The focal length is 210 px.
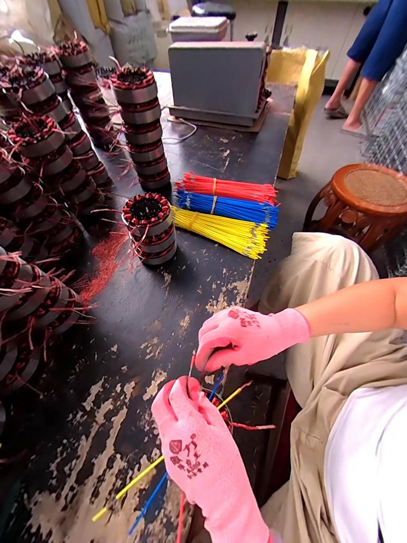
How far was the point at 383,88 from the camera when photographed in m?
1.46

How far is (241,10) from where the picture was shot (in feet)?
5.84

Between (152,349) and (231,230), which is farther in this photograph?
(231,230)

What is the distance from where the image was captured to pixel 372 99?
5.275ft

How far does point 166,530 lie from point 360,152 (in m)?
2.10

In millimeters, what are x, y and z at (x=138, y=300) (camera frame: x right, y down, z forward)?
(-130, 57, 414)

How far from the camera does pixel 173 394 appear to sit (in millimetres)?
243

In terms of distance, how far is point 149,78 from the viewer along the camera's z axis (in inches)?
16.06

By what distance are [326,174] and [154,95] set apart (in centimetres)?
142.8

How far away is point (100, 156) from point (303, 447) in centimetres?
94.5

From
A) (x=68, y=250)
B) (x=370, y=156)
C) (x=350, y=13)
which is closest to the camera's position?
(x=68, y=250)

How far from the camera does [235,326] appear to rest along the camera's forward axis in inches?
10.55

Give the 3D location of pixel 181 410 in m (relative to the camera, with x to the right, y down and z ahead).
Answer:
(-0.025, 0.153, 0.229)

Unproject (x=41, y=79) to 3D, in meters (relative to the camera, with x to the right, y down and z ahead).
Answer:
(-0.316, -0.375, 0.408)

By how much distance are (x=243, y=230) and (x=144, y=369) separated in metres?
0.34

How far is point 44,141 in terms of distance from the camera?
38.1 cm

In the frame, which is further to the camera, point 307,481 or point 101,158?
point 101,158

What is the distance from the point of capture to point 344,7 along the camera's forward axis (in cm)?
146.4

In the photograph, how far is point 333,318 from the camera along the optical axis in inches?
12.29

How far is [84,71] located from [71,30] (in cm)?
125.4

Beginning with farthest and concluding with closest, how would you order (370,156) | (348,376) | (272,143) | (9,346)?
(370,156), (272,143), (348,376), (9,346)

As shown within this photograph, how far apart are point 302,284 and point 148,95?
52.8cm

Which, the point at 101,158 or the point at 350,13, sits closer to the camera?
the point at 101,158
